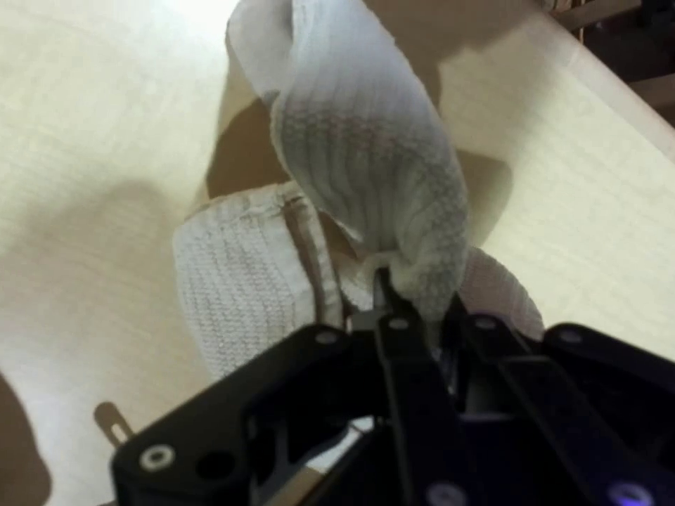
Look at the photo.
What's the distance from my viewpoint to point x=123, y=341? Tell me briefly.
The camera sees point x=123, y=341 at a depth of 27.6 cm.

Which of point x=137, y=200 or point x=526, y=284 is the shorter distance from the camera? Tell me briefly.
Looking at point x=137, y=200 and point x=526, y=284, what sits nearer the lens is point x=137, y=200.

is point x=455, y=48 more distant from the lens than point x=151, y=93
yes

